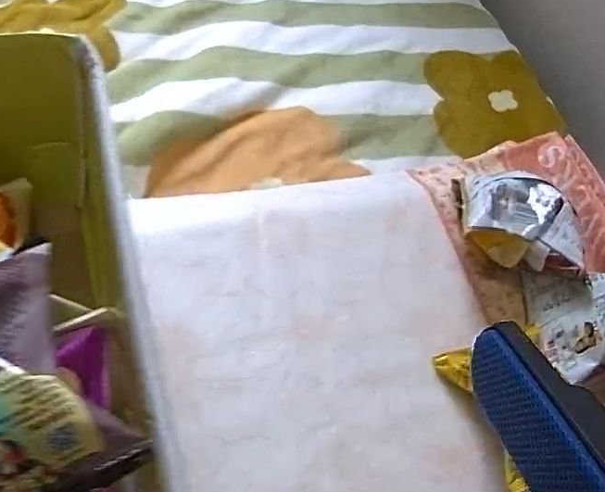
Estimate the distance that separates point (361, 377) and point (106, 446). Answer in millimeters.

202 mm

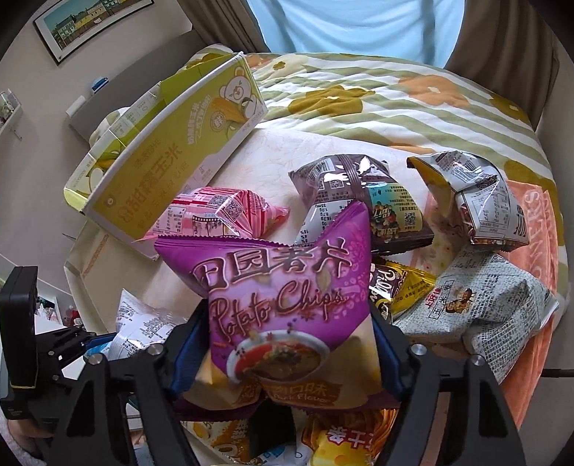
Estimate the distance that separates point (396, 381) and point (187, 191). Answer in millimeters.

260 mm

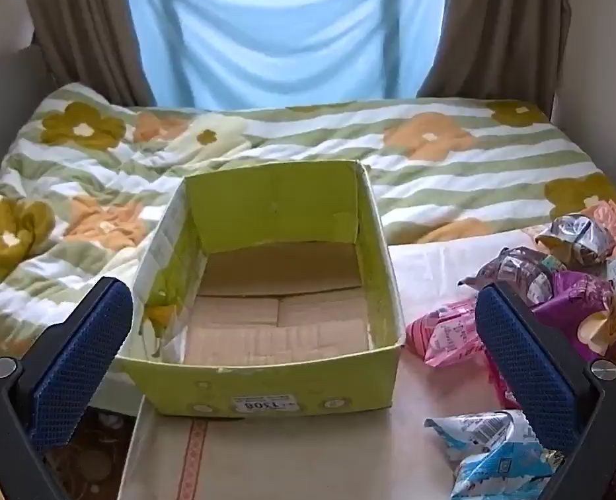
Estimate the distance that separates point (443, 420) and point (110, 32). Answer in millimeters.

1582 mm

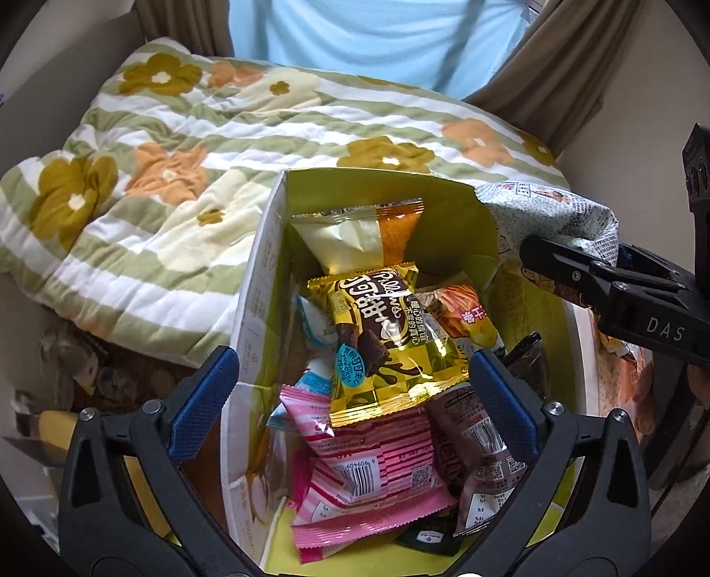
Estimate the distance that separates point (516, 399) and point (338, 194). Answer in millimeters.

181 mm

